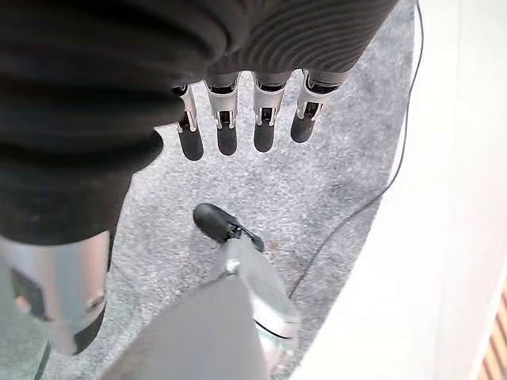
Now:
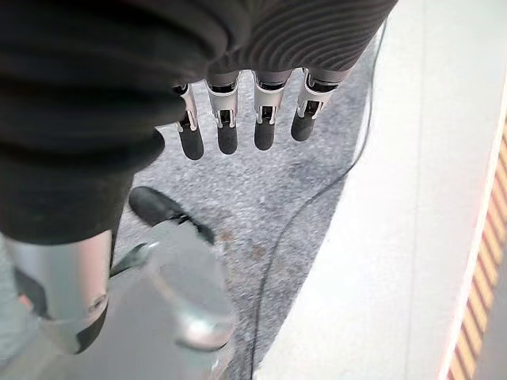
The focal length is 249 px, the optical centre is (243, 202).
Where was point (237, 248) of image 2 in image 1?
[282, 258]
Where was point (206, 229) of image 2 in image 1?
[258, 240]
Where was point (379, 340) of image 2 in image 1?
[410, 348]
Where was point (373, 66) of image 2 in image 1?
[409, 95]
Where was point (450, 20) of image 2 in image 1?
[483, 48]
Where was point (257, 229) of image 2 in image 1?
[300, 242]
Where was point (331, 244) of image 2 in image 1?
[367, 258]
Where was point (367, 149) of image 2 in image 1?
[401, 171]
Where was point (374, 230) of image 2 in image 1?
[407, 247]
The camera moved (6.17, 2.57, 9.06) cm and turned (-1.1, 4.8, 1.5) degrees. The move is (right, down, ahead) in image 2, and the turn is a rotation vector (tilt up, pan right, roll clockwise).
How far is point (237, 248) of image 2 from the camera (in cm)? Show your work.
Same point in image 1: (282, 258)
Lens distortion: small
With the camera's turn undone = (282, 258) rotated by (1.1, -4.8, -1.5) degrees = (262, 252)
Shift in x = 262 − 237 = 25 px
Pixels from centre = 262 − 243 = 19 px
Depth = (focal length × move right − pixels from centre × move ahead) ÷ shift = (249 × 6.17 − 19 × 9.06) ÷ 25 = (1536.33 − 172.14) ÷ 25 = 1364.19 ÷ 25 = 54.6 cm
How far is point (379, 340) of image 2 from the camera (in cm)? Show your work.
Same point in image 1: (410, 348)
Lens distortion: small
With the camera's turn undone = (410, 348) rotated by (1.1, -4.8, -1.5) degrees = (383, 331)
Shift in y = 331 − 340 = -9 px, too small to triangulate
Depth by eye ≈ 59.4 cm
